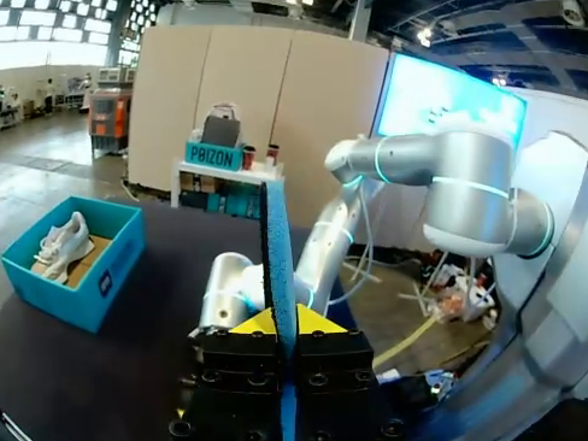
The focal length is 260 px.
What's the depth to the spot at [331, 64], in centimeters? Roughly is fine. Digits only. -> 175
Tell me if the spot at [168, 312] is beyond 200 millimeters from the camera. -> yes
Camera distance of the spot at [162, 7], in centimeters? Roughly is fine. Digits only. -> 500
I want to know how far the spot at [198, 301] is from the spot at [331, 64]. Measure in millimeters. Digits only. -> 1936
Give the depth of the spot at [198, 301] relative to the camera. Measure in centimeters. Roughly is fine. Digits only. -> 60
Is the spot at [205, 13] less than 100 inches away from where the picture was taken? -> no
